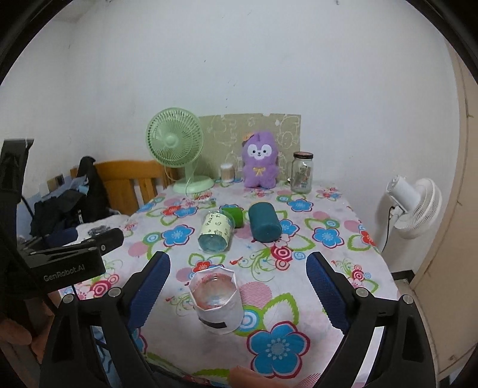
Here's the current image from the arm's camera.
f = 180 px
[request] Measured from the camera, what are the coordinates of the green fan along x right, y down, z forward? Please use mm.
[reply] (-209, -230, 561)
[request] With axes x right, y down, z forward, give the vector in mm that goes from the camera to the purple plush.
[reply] (83, -203, 674)
